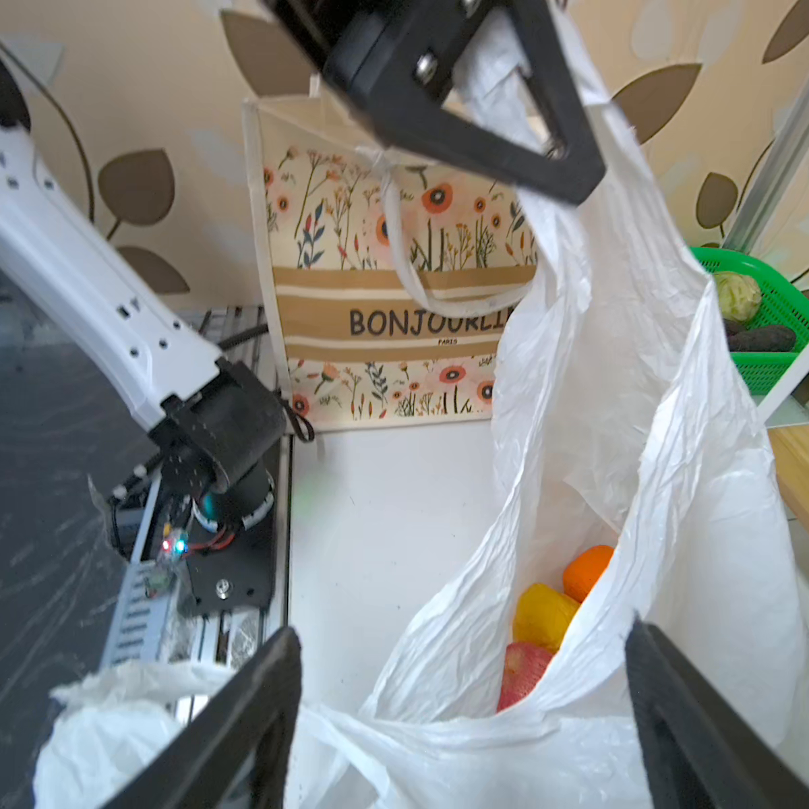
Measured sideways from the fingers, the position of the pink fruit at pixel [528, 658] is 4 centimeters right.
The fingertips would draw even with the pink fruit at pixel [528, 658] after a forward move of 13 centimeters.
